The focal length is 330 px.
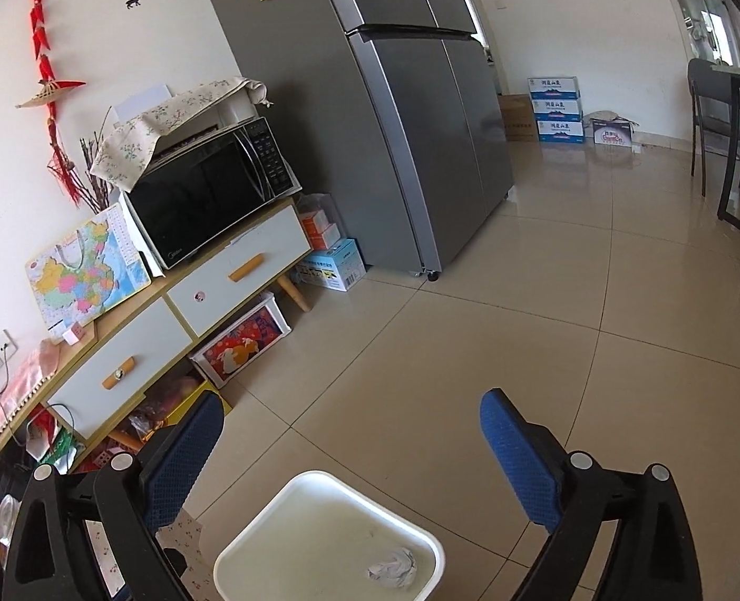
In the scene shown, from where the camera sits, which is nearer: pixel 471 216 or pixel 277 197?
pixel 277 197

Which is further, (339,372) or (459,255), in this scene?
(459,255)

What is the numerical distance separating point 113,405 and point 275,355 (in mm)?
549

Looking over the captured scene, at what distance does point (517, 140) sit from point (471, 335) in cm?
227.3

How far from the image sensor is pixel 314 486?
1.190ft

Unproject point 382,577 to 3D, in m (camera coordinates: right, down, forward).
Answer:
(0.026, 0.430, 0.369)

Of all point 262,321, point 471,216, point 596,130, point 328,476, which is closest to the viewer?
point 328,476

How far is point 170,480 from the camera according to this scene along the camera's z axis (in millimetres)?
63

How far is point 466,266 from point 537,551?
0.90 metres

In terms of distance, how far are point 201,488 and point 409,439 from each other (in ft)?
1.81

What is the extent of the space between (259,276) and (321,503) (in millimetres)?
726

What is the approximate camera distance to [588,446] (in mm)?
485

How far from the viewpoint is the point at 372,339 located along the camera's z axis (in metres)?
0.95

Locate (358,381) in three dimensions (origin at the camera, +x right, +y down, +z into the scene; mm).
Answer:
(-30, 211, 835)

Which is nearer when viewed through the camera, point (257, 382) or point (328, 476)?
point (328, 476)

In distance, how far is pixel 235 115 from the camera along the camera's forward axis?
0.74 meters

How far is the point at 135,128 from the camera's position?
20.92 inches

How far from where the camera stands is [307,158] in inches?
41.39

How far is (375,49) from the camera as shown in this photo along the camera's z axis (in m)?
0.65

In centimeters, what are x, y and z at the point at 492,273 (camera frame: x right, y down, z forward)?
(40.3, -8.9, 101.4)

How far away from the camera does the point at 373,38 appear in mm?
641

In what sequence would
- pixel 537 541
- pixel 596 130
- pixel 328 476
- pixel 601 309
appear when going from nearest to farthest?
1. pixel 328 476
2. pixel 537 541
3. pixel 601 309
4. pixel 596 130

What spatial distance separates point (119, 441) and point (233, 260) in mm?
671
